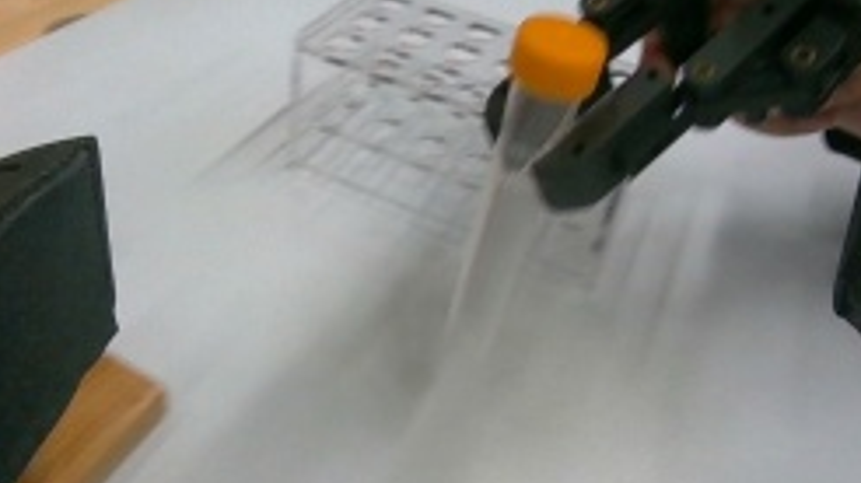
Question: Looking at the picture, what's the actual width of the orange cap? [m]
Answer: Approximately 0.022 m.

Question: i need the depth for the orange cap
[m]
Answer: I'd say 0.171 m.

